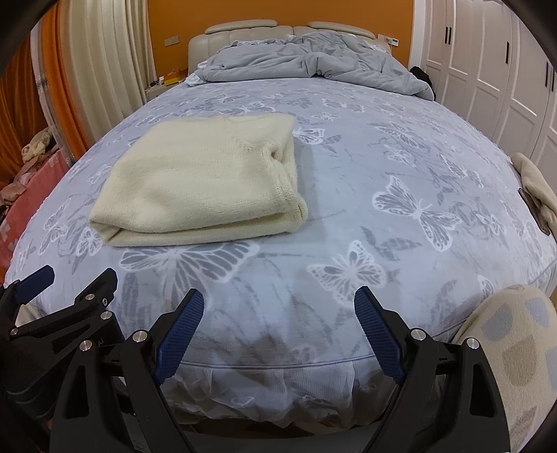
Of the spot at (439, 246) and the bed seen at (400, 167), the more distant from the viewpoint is the bed seen at (400, 167).
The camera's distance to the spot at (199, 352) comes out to 15.0 centimetres.
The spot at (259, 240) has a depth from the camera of 21.2 centimetres.
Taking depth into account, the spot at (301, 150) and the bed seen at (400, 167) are 16.9 centimetres apart.
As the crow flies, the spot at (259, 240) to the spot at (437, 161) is 39.7 centimetres.
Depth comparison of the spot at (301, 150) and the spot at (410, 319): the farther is the spot at (301, 150).
